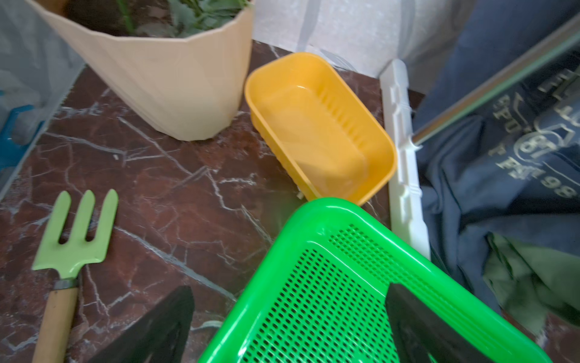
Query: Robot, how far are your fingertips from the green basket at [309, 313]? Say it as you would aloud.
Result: Twenty-two centimetres
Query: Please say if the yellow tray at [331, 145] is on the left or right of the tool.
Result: Right
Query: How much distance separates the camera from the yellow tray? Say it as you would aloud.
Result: Thirty-seven centimetres
